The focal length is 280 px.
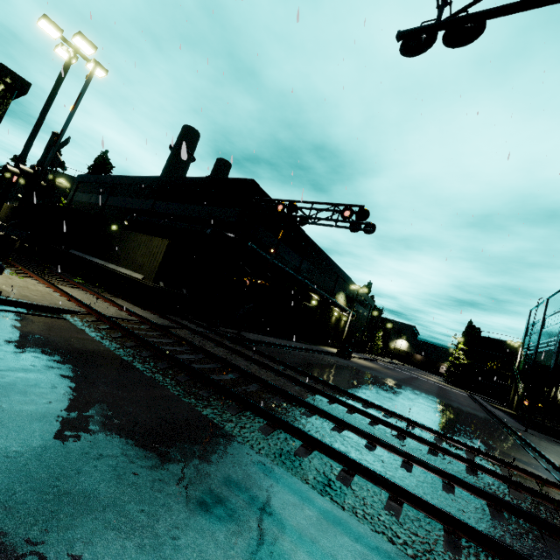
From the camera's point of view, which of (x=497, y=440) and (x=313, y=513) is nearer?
(x=313, y=513)

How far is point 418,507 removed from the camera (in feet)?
14.2

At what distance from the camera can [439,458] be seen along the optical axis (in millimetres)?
7504

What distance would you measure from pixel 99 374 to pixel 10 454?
289 cm

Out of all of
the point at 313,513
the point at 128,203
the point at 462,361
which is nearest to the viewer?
the point at 313,513

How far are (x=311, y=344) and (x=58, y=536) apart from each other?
3342 centimetres

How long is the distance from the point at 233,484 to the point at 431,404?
1955 centimetres

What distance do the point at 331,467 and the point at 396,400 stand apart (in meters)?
12.8

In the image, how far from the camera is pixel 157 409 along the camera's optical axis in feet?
17.2

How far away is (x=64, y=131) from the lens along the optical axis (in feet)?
27.6

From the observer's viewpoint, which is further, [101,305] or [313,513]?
[101,305]

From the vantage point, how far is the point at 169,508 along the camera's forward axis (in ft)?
10.1

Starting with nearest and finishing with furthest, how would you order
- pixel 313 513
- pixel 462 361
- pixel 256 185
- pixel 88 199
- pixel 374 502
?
pixel 313 513
pixel 374 502
pixel 256 185
pixel 88 199
pixel 462 361

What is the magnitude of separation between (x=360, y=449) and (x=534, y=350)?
137 feet

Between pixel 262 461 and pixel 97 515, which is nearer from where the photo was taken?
pixel 97 515

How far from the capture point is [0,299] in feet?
26.2

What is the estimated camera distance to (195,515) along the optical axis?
3100 mm

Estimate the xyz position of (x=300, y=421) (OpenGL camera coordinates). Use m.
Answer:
(0.49, -3.37, -6.68)

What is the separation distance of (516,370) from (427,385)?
9560 millimetres

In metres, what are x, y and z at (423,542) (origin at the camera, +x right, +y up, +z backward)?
(1.95, -3.56, -3.80)

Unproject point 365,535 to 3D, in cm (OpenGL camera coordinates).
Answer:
(114, -340, -373)

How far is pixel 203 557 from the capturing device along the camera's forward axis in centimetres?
265

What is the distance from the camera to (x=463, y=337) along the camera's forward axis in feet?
200
